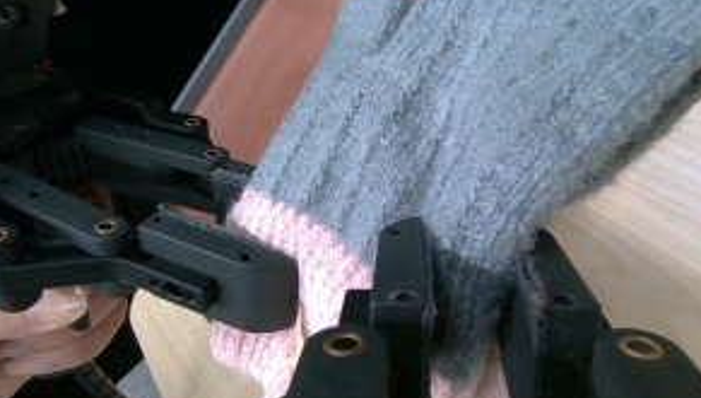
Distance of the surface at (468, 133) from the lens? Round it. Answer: Approximately 10 centimetres.
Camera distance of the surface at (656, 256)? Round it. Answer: It's roughly 21 centimetres from the lens.
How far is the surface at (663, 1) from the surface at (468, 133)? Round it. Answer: They're about 4 centimetres apart.
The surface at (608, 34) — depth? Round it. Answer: Close to 8 centimetres.
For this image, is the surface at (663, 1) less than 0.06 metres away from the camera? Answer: no
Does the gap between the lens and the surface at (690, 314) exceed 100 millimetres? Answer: yes
